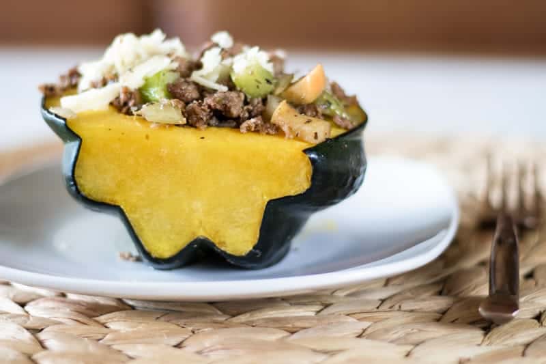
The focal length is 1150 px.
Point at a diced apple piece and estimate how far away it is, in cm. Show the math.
Location: (300, 124)
Endpoints: (273, 113), (329, 136)
Size in pixels = √((329 − 273)² + (136 − 113)²) = 61 px
Actual size ≈ 2.6 cm
Depth = focal length × actual size ÷ size in pixels = 1150 × 2.6 ÷ 61 = 49.0 cm
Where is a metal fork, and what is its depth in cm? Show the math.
Location: (508, 243)
Endpoints: (498, 324), (519, 164)
Size in pixels = √((519 − 498)² + (324 − 164)²) = 161 px
Actual size ≈ 7.0 cm
Depth = focal length × actual size ÷ size in pixels = 1150 × 7.0 ÷ 161 = 50.0 cm
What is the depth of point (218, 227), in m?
0.492
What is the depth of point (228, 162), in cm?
47.9
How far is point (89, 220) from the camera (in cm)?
57.3
